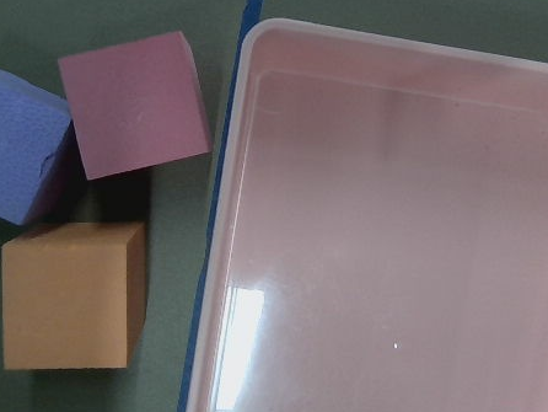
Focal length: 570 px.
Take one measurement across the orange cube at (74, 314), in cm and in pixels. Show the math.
True span ≈ 7.6 cm
Endpoints: (74, 223), (74, 368)
Span in the image = 368 - 223 = 145 px
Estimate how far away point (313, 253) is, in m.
0.331
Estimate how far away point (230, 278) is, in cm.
33.0
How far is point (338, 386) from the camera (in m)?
0.337
